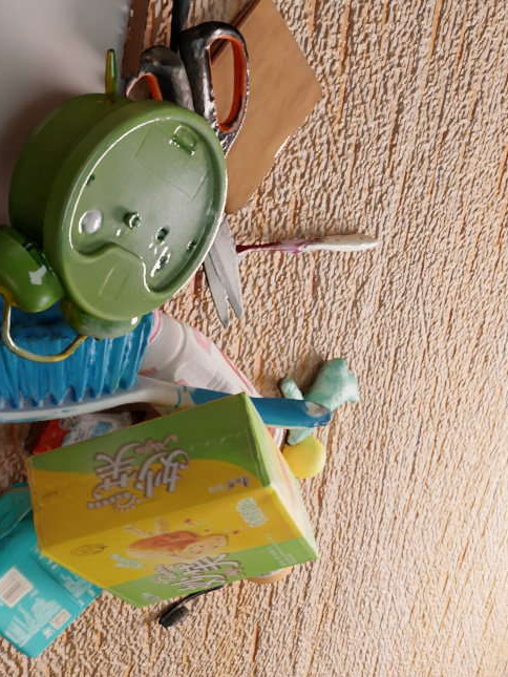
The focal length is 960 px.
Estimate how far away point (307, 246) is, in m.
0.756
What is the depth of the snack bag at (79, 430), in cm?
70.4
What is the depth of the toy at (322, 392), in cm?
86.8
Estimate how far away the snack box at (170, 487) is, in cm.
69.4
